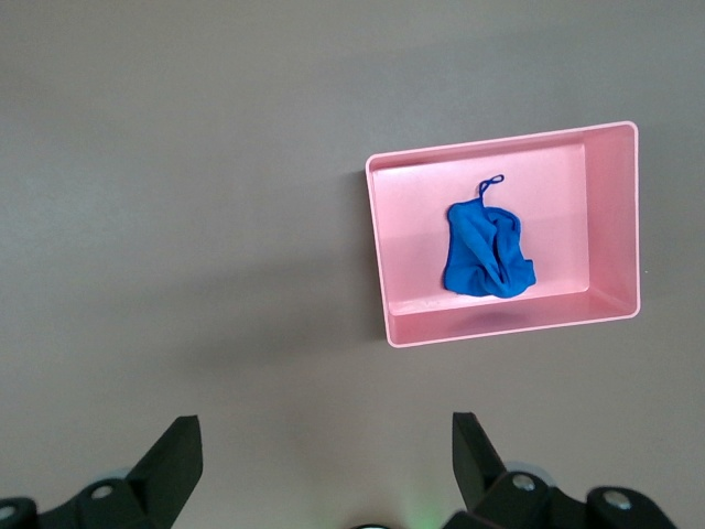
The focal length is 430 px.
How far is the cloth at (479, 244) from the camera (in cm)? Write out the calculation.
True size: about 13.4 cm
Edges: (465, 201), (495, 295)
Apparent size = sqrt((495 - 465)^2 + (295 - 201)^2) = 99 px
Distance = focal length * true size / apparent size = 430 * 13.4 / 99 = 58.2 cm
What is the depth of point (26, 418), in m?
0.673
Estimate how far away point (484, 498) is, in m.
0.103
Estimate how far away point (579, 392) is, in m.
0.658
